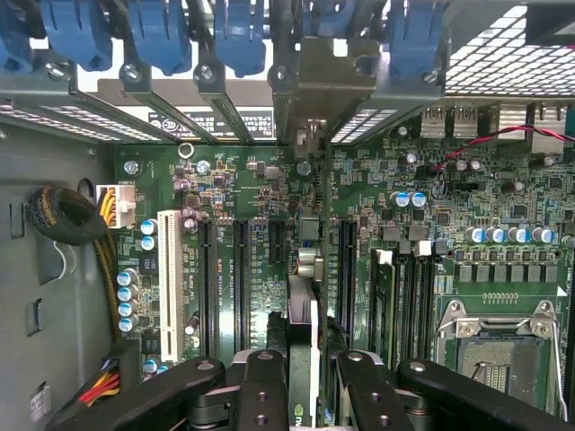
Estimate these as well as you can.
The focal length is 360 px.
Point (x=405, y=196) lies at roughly 19.9 cm from the camera.
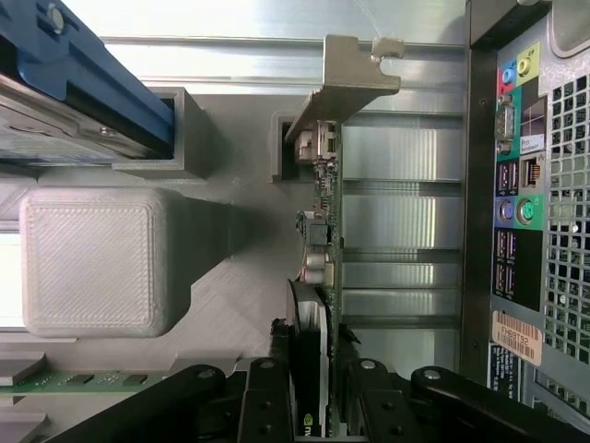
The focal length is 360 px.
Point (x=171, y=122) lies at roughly 16.4 cm from the camera.
